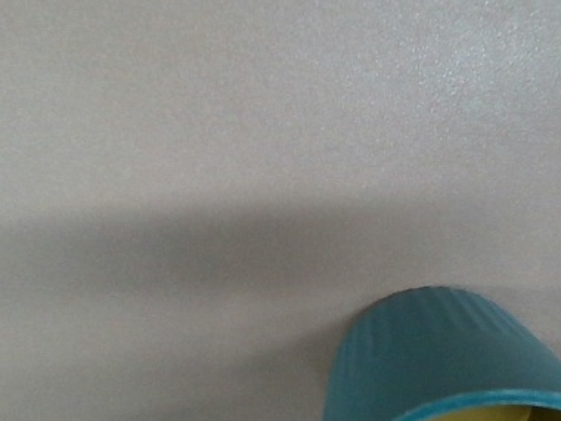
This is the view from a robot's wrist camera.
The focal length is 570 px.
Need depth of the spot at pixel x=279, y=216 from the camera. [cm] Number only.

19.1

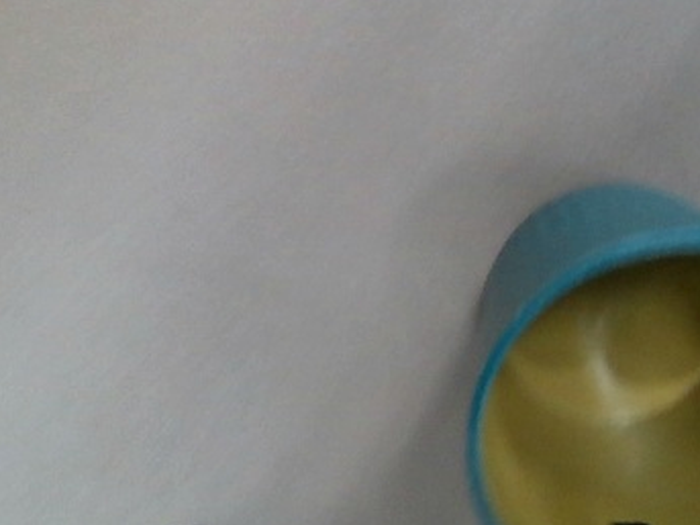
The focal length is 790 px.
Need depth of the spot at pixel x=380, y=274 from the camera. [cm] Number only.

24.4

